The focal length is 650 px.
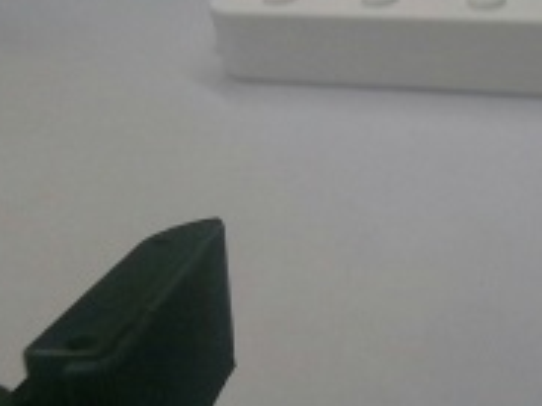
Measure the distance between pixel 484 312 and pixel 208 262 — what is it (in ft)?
0.33

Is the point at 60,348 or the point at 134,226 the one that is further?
the point at 134,226

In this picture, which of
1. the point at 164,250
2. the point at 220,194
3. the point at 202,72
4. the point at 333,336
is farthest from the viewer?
the point at 202,72

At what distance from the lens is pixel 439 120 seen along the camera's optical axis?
23.5 centimetres

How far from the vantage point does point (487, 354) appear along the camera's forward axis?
0.15 meters

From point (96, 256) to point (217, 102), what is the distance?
0.294 ft

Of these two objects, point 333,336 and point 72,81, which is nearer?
point 333,336

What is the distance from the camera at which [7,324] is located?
199 mm

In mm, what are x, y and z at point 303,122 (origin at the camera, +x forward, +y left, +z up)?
(251, -13, 31)

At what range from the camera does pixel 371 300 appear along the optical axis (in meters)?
0.18

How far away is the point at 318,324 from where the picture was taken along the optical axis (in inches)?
6.87

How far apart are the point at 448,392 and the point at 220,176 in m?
0.12

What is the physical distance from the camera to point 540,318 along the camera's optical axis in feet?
0.52

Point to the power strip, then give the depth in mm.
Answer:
[475,1], 230 mm

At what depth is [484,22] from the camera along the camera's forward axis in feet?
0.73

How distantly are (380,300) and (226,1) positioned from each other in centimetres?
15.2

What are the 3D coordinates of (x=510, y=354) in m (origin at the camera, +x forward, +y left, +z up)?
(0.153, -0.060, -0.038)

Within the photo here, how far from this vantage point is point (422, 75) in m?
0.24
